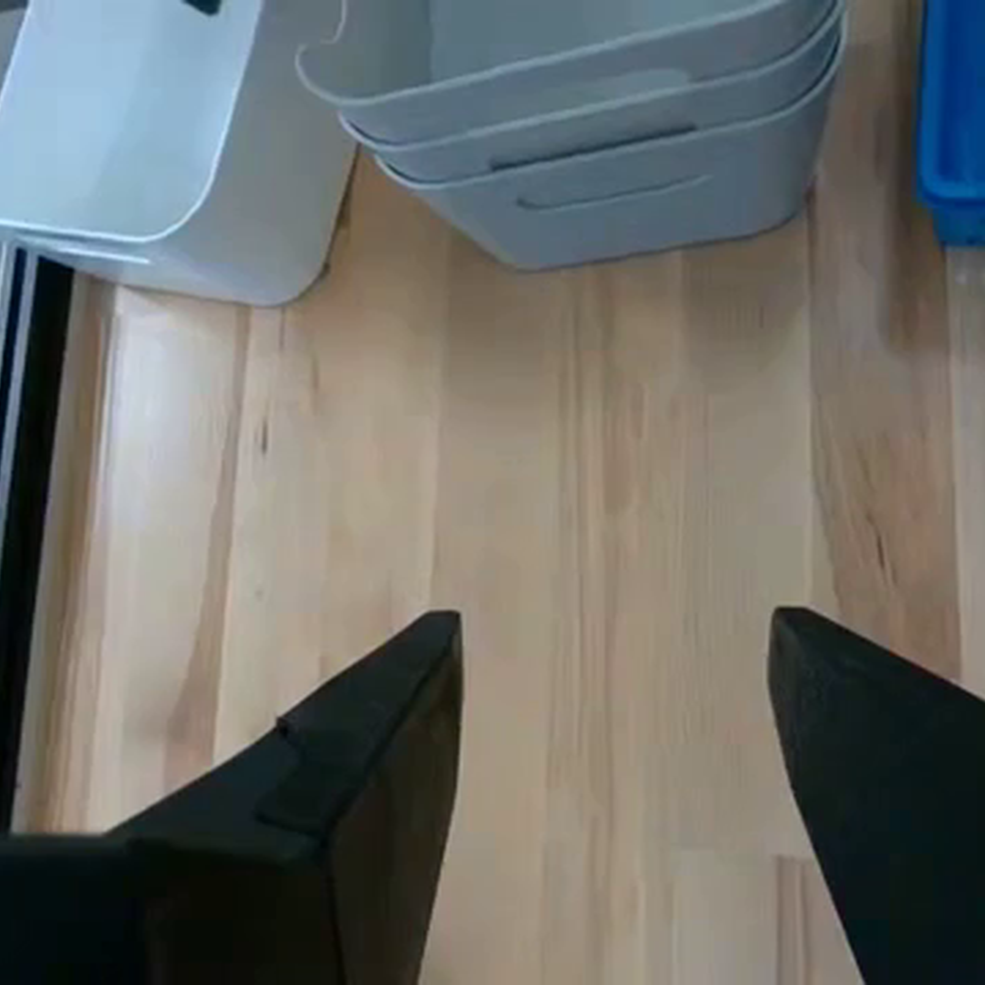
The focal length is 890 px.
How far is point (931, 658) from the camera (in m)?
0.27
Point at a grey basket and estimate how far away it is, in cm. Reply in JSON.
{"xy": [707, 187], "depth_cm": 26.8}
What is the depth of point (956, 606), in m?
0.27
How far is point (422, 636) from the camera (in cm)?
9.6
